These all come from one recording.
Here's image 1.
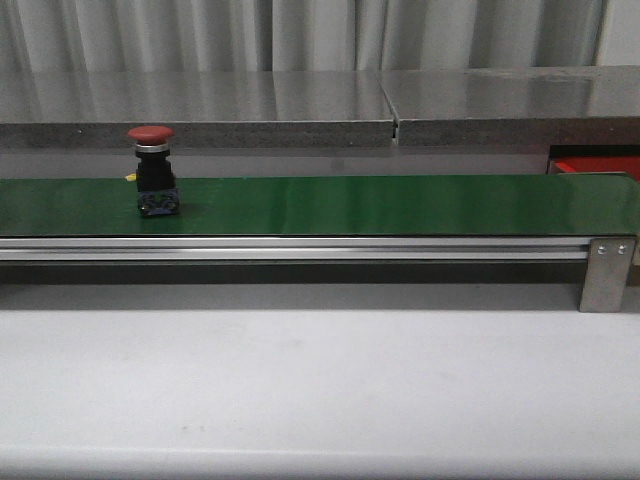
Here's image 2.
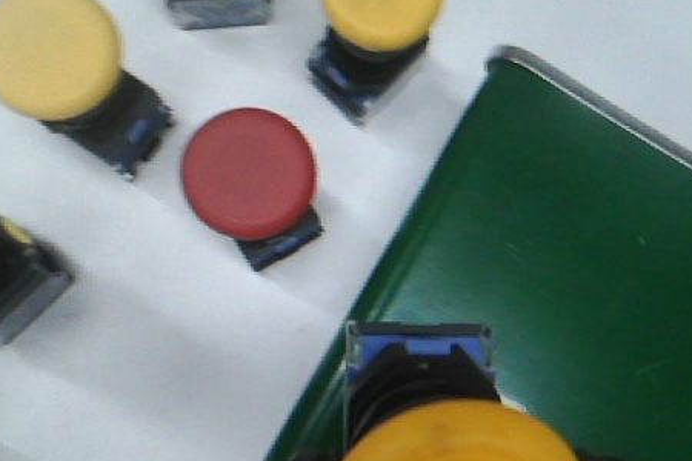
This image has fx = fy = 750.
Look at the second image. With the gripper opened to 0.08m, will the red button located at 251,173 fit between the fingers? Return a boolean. True
